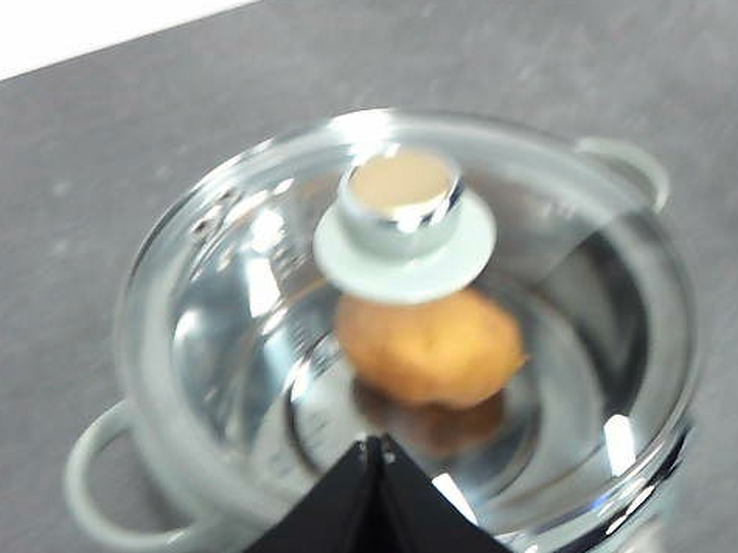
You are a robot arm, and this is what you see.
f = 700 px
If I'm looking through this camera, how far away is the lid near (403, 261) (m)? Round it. 0.26 m
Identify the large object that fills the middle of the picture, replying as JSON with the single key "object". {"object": "pot with a glass lid"}
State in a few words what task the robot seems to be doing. Placing or removing a pot lid
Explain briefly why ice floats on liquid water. Ice floats because water expands as it freezes, making ice less dense than liquid water.
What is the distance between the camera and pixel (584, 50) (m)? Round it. 0.65 m
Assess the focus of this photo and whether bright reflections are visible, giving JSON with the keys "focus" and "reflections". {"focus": "blurry", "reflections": true}
